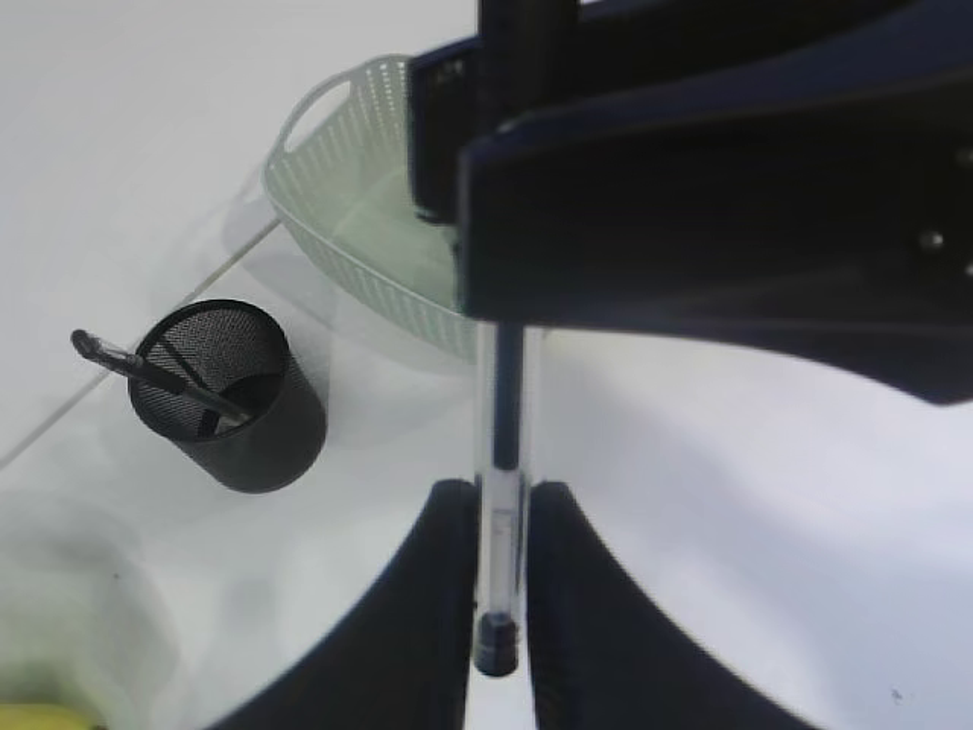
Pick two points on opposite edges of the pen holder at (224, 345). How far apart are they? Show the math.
Physical size ≈ 12.2 cm
Edges: (154, 328), (316, 454)
Apparent size = √((316 − 154)² + (454 − 328)²) = 205 px
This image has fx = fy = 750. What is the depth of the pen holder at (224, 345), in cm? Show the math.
Distance from the camera = focal length × physical size ÷ apparent size = 750 × 12.2 ÷ 205 = 44.6 cm
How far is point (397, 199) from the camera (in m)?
0.58
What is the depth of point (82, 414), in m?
0.49
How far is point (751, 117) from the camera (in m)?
0.07
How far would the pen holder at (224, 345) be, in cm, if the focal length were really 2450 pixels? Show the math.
Distance from the camera = focal length × physical size ÷ apparent size = 2450 × 12.2 ÷ 205 = 145.8 cm
